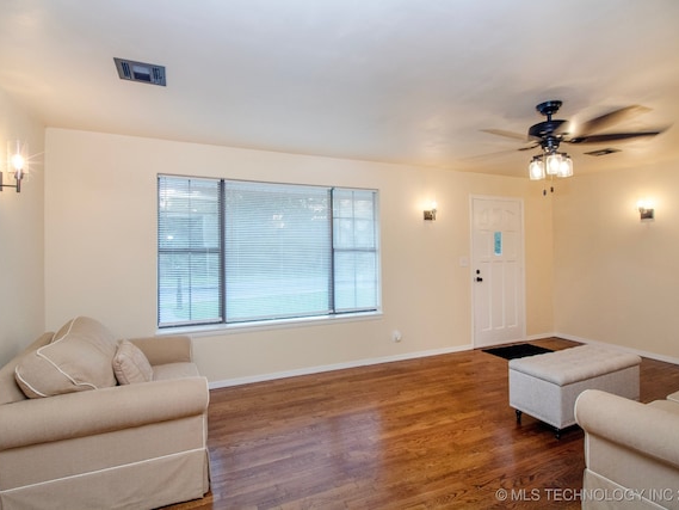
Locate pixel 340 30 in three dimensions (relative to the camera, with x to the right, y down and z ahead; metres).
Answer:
(0.00, -1.11, 1.79)

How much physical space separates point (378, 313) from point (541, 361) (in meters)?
1.92

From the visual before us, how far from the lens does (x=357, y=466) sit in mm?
2414

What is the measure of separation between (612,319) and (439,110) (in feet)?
14.0

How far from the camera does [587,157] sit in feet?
14.2

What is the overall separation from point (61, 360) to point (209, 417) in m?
1.51

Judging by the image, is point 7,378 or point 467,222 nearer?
point 7,378

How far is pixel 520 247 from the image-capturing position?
18.4 feet

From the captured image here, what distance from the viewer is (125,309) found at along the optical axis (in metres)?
3.35

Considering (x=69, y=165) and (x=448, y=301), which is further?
(x=448, y=301)

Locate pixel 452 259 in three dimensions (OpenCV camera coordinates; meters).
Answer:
(1.57, 0.06, 5.07)

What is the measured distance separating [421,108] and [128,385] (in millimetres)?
2734

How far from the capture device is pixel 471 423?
3004mm

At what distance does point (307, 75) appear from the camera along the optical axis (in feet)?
7.35

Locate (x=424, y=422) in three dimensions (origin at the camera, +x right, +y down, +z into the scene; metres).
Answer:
(0.70, 1.39, 3.03)

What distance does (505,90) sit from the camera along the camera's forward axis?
2.49 m

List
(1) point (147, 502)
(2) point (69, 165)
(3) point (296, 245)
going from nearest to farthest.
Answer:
1. (1) point (147, 502)
2. (2) point (69, 165)
3. (3) point (296, 245)

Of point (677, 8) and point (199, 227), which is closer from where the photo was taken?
point (677, 8)

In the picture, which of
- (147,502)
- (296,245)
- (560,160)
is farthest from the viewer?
(296,245)

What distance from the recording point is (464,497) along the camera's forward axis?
2.12 meters

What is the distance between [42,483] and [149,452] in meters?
0.49

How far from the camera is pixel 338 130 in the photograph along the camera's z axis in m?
3.28

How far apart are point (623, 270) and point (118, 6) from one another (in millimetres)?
6027
